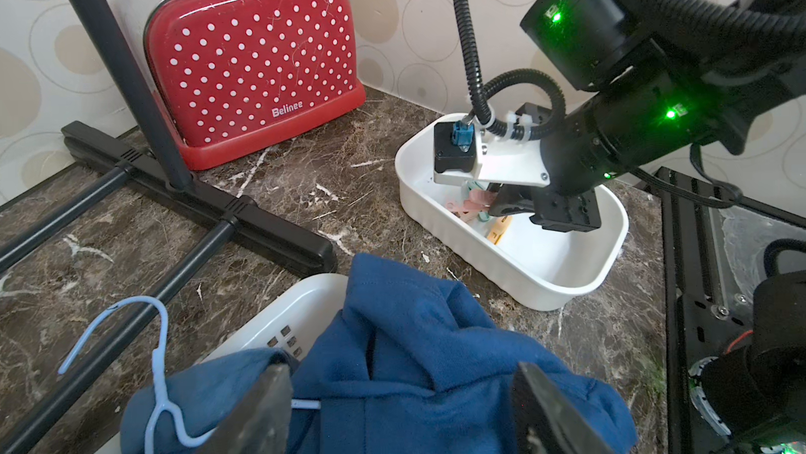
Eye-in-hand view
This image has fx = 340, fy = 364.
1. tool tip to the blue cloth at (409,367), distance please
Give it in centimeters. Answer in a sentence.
I'd put it at 9.7 cm.
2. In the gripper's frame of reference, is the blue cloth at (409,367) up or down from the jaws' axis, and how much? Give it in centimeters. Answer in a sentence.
It's 7.5 cm down.
